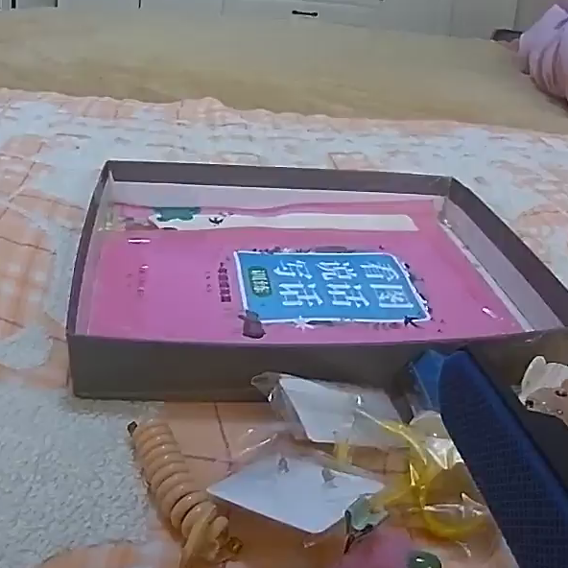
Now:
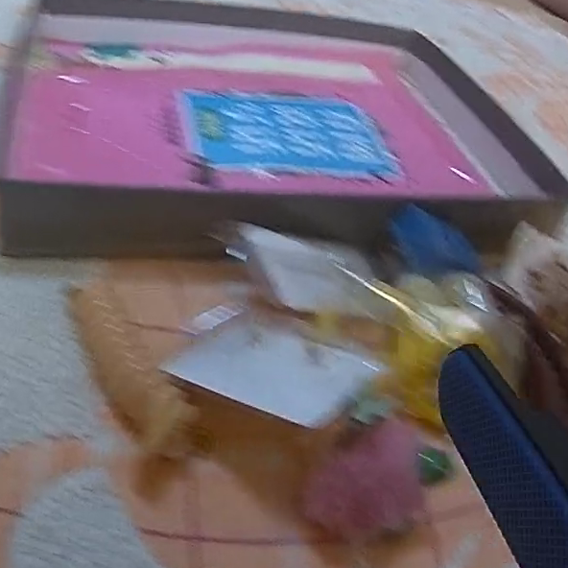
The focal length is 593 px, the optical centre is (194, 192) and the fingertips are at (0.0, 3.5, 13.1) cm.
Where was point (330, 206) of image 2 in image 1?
[360, 354]
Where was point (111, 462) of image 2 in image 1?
[159, 562]
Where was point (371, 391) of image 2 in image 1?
[378, 508]
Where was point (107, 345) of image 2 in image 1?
[159, 470]
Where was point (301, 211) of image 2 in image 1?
[333, 360]
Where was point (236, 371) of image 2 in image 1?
[264, 492]
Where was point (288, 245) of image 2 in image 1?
[317, 389]
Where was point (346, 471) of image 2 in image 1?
out of view
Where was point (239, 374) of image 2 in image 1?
[266, 494]
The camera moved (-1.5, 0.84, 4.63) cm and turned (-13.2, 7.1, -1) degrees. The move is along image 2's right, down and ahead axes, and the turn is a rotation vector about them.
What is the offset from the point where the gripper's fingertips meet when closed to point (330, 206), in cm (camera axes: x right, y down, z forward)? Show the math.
In image 1: (360, 354)
Lens distortion: too large to triangulate
Depth ≈ 24.4 cm
Right of the camera = (x - centre x) · depth / focal length = (330 - 194) · 24.4 / 593 = 5.6 cm
Down from the camera = (y - centre y) · depth / focal length = (206 - 192) · 24.4 / 593 = 0.6 cm
Offset = (right, down, depth) - fingertips = (5.6, 0.6, 24.4) - (0.0, 3.5, 13.1) = (5.6, -2.9, 11.3) cm
Between the fingers? no
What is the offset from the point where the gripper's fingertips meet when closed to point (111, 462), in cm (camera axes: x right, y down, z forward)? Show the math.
In image 1: (159, 562)
Lens distortion: too large to triangulate
Depth ≈ 16.7 cm
Right of the camera ≈ -2.5 cm
Down from the camera ≈ 8.3 cm
Offset = (right, down, depth) - fingertips = (-2.5, 8.3, 16.7) - (0.0, 3.5, 13.1) = (-2.5, 4.8, 3.6) cm
Between the fingers? no
